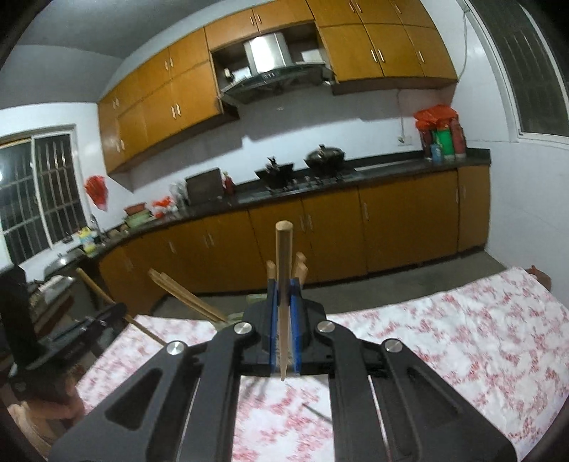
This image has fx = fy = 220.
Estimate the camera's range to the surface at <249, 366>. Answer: 6.3 cm.
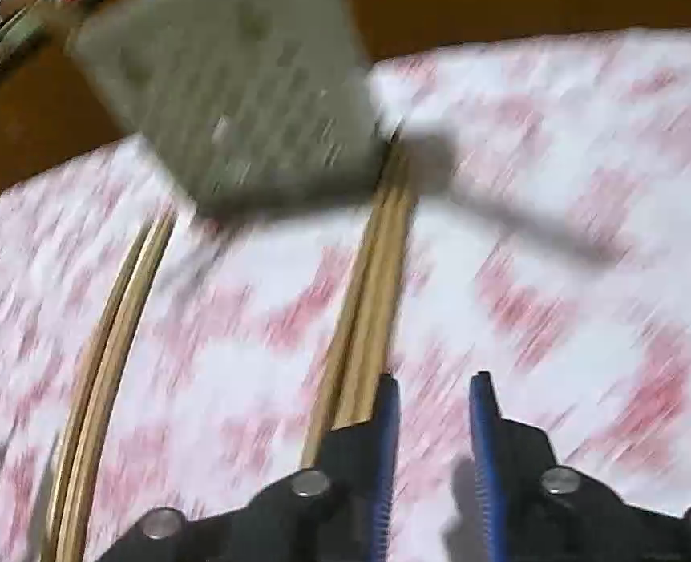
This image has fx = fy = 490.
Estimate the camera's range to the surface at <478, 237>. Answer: 21.6 cm.
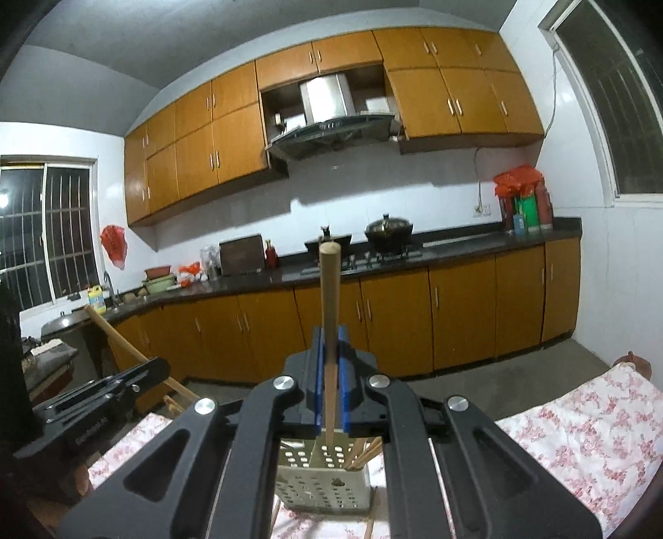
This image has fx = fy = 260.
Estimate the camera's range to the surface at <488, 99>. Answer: 119.9 cm.
